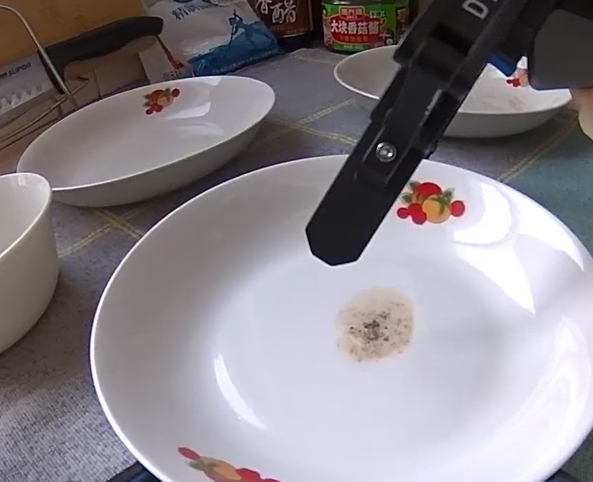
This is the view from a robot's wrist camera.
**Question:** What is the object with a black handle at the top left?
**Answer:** It is a knife.

**Question:** Estimate how far from the lens the point at [351, 351] is.
**Answer:** 17.6 cm

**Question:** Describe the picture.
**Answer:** A black gripper reaches over a white fruit-patterned plate with a brownish stain, with other white dishes, a knife and food packages on a cloth-covered table behind it.

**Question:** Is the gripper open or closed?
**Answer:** It looks closed, though only one black finger can be made out clearly.

**Question:** Using depth, how far is the point at [351, 351] from the point at [325, 314]?
**Answer:** 2.1 cm

